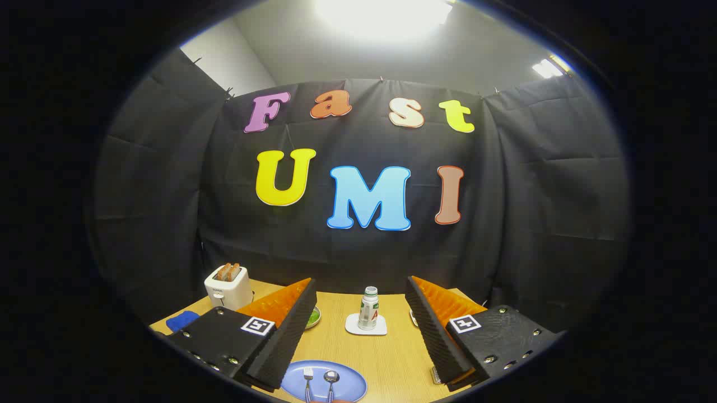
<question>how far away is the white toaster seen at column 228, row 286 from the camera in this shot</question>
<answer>roughly 40.7cm</answer>
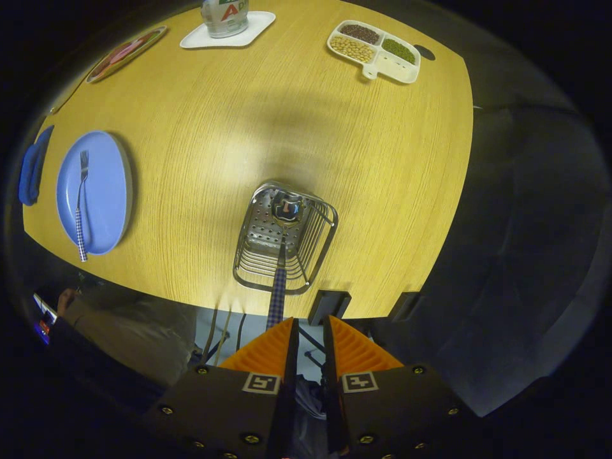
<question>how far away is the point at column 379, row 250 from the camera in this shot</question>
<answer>roughly 31.4cm</answer>
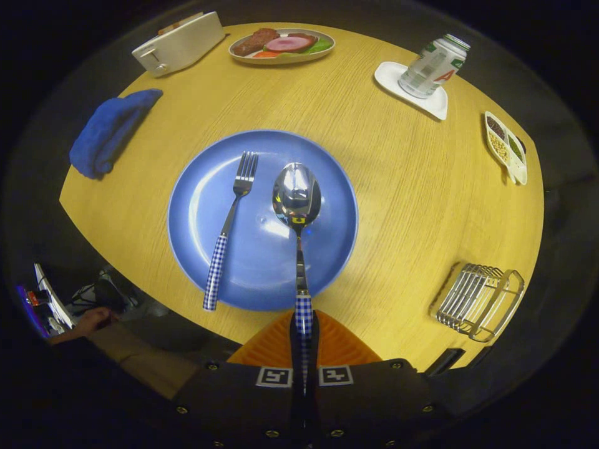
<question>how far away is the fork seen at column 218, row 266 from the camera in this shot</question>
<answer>roughly 18.7cm</answer>
